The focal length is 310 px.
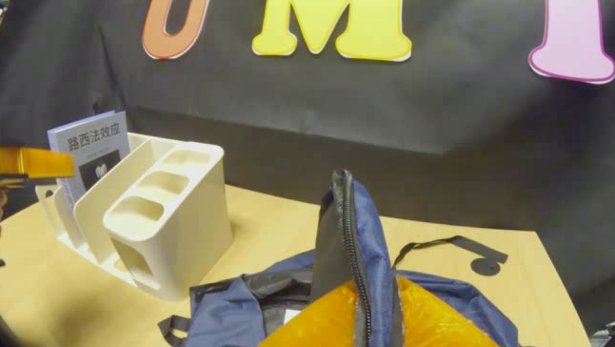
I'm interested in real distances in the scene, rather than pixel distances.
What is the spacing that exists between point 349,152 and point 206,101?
0.395 metres

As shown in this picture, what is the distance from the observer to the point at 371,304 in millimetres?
112

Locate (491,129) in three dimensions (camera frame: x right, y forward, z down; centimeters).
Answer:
(31.7, 47.1, -8.9)

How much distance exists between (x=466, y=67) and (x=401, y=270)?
1.325 ft

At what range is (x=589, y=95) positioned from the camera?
0.357 metres

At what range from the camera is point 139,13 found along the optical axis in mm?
792

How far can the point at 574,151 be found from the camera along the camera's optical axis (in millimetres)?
414

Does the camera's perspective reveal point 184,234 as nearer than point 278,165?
Yes

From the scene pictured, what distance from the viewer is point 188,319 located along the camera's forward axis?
360mm

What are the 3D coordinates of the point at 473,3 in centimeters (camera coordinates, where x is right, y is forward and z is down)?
(27.1, 41.2, -34.0)

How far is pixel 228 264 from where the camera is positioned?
1.628 feet

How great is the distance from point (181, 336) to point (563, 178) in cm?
70.4

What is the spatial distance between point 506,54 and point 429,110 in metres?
0.180

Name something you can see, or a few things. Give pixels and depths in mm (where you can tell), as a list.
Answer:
- rack (162, 222): 354 mm
- black strap (479, 250): 507 mm
- book (90, 146)
- table (86, 336)

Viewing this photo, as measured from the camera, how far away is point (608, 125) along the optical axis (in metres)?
0.356

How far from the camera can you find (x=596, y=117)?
1.197ft

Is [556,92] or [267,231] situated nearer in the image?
[556,92]

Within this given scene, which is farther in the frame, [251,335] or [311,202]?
[311,202]
